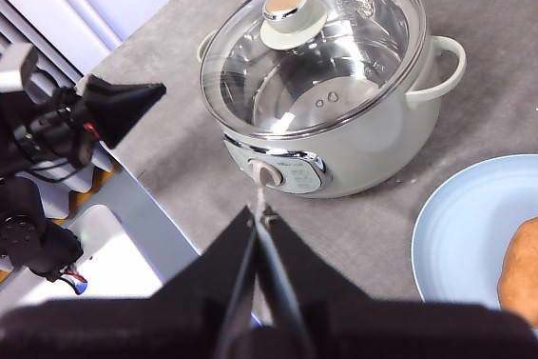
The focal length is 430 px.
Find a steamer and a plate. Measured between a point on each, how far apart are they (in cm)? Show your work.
Steamer: pixel (365, 129), depth ≈ 37.9 cm
Plate: pixel (460, 229), depth ≈ 40.5 cm
Offset across the image ≈ 13.4 cm
Depth offset = 40.5 - 37.9 = 2.6 cm
Straight-line distance = sqrt(offset across the image^2 + depth offset^2) = sqrt(13.4^2 + 2.6^2) = 13.6 cm
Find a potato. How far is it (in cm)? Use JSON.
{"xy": [531, 271], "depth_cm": 31.8}
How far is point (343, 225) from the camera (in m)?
0.460
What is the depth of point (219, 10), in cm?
80.0
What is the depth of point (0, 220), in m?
0.438
